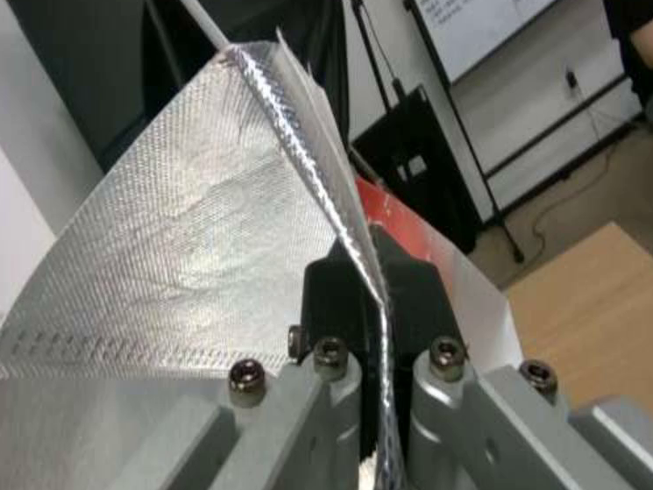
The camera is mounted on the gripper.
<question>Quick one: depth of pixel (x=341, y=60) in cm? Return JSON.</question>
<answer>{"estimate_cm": 126.7}</answer>
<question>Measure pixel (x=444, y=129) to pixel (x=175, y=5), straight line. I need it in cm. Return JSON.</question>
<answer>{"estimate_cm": 188.9}</answer>
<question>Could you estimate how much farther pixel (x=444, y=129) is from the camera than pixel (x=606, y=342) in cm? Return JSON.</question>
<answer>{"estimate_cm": 213.7}</answer>
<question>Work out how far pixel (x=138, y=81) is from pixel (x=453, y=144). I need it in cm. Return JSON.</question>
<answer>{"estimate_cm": 206.4}</answer>
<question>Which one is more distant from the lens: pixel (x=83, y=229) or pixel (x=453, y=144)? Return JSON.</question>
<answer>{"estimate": "pixel (x=453, y=144)"}</answer>
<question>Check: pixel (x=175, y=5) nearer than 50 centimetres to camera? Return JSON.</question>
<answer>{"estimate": false}</answer>
